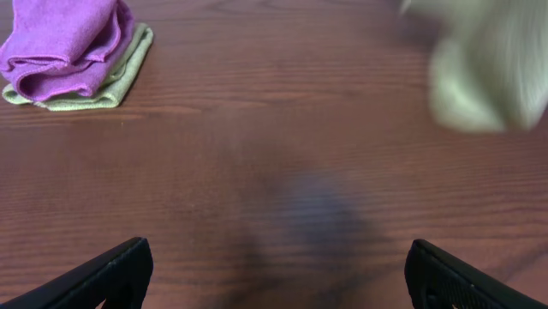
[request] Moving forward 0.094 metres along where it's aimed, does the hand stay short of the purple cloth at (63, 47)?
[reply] Yes.
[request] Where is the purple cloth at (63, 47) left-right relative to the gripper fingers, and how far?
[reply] 19.9 centimetres left or so.
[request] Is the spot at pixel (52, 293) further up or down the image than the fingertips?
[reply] In the image, the spot at pixel (52, 293) appears further down.
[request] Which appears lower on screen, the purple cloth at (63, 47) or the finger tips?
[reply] In the image, the finger tips appear lower than the purple cloth at (63, 47).
